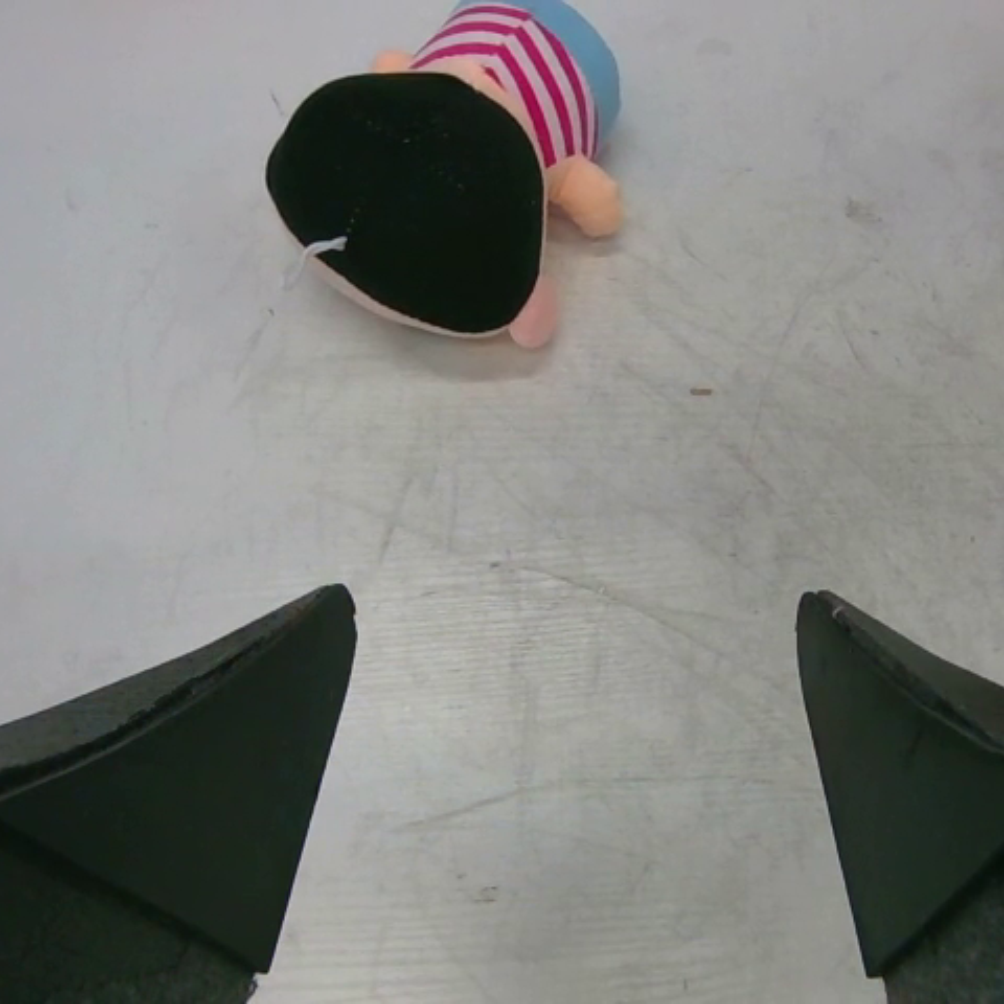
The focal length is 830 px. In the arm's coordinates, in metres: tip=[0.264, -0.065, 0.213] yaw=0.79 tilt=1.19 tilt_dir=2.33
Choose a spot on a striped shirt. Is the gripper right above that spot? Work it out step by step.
Striped shirt: at (500, 36)
Where the gripper would land: (563, 695)
Gap right in the image ≈ -0.033 m
Gap up in the image ≈ 0.255 m
Image right, in the arm's axes = (cos(yaw), sin(yaw)) = (cos(0.79), sin(0.79)) = (0.704, 0.710)
Image up, in the arm's axes = (-sin(yaw), cos(yaw)) = (-0.710, 0.704)
Move = gap right × image right + gap up × image up = -0.033 × (0.704, 0.710) + 0.255 × (-0.710, 0.704) = (-0.204, 0.156) m
Target = tip + move = (0.264, -0.065) + (-0.204, 0.156) = (0.060, 0.091) m
Length of the move = √((-0.204)² + 0.156²) = 0.257 m
Lined up (within 0.02 m)? 0.257 ≥ 0.02, so no
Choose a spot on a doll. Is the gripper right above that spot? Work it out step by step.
Doll: at (417, 168)
Where the gripper would land: (563, 695)
Gap right in the image ≈ -0.059 m
Gap up in the image ≈ 0.177 m
Image right, in the arm's axes = (cos(yaw), sin(yaw)) = (cos(0.79), sin(0.79)) = (0.704, 0.710)
Image up, in the arm's axes = (-sin(yaw), cos(yaw)) = (-0.710, 0.704)
Move = gap right × image right + gap up × image up = -0.059 × (0.704, 0.710) + 0.177 × (-0.710, 0.704) = (-0.167, 0.083) m
Target = tip + move = (0.264, -0.065) + (-0.167, 0.083) = (0.097, 0.018) m
Length of the move = √((-0.167)² + 0.083²) = 0.186 m
Lined up (within 0.02 m)? 0.186 ≥ 0.02, so no
